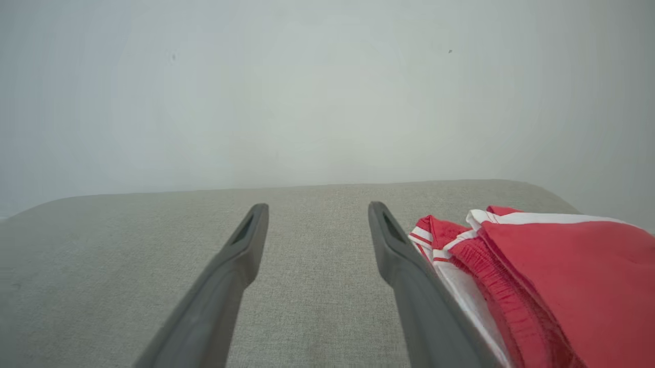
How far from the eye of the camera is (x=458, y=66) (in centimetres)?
49.3

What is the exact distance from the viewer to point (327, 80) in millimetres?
528

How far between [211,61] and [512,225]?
1.990 feet

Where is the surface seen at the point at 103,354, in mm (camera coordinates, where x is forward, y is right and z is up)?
(203, -192, -131)

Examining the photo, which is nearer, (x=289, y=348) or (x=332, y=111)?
(x=289, y=348)

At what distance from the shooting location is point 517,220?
198 millimetres

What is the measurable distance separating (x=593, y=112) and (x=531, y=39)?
223mm

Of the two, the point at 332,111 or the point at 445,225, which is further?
the point at 332,111

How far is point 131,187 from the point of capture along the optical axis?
69.7cm

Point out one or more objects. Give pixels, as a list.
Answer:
- garment (552, 271)

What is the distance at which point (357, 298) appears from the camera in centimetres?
22.8

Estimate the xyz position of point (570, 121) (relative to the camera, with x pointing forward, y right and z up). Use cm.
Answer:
(52.1, 53.0, 17.7)

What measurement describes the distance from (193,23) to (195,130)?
8.70 inches

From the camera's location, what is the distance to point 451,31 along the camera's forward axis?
464mm

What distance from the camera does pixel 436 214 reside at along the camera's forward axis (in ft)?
1.110

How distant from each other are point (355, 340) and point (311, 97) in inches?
19.36

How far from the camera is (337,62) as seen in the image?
0.509 m

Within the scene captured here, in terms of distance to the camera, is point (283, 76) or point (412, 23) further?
point (283, 76)
